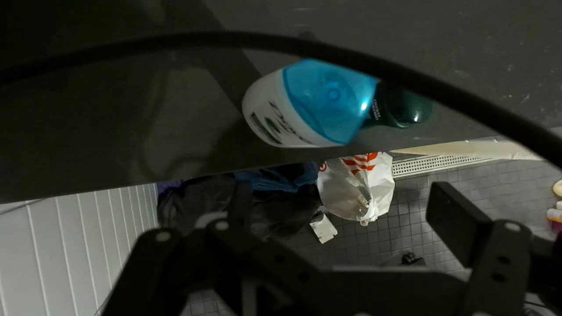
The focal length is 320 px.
The width across the translucent blue cap at (330,91) works out to 4.3 cm.
From the viewpoint of this photo, the translucent blue cap at (330,91) is 15.4 cm away.
In this image, the depth of the white bag at (356,181) is roughly 113.4 cm.
